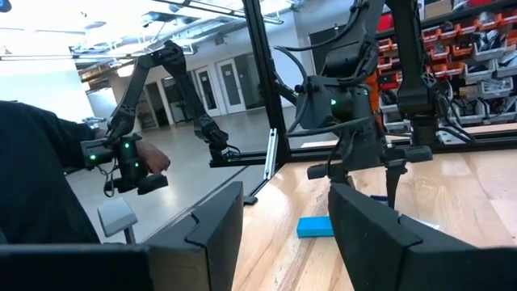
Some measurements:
Shift needed to aim at the blue block near 315,226, excluding any forward motion? A rough figure will do.
Answer:
right 3 inches and down 8 inches
Along the approach vector, what's the offset from the TCP to the blue block near 315,226? A rough figure will do.
Answer:
approx. 9 inches
